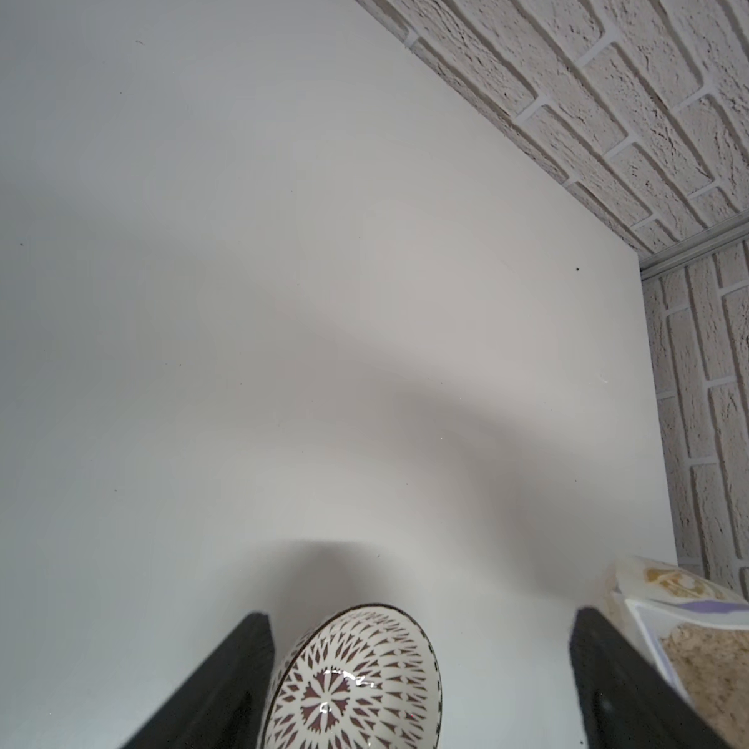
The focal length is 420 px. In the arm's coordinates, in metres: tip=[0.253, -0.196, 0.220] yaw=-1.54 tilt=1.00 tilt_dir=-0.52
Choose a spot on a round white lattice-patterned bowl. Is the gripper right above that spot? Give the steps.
Round white lattice-patterned bowl: at (354, 695)
Where the gripper would land: (206, 570)
Offset right in the image: about 0.093 m
Offset up in the image: about -0.072 m
Image right, in the arm's axes = (cos(yaw), sin(yaw)) = (cos(-1.54), sin(-1.54)) = (0.031, -1.000)
Image up, in the arm's axes = (-sin(yaw), cos(yaw)) = (1.000, 0.031)
Move = offset right * image right + offset up * image up = 0.093 * (0.031, -1.000) + (-0.072) * (1.000, 0.031) = (-0.069, -0.095) m
Goal = tip + move = (0.253, -0.196) + (-0.069, -0.095) = (0.184, -0.291) m
Distance to move = sqrt((-0.069)^2 + (-0.095)^2) = 0.117 m
Lined up (within 0.02 m)? 0.117 >= 0.02, so no
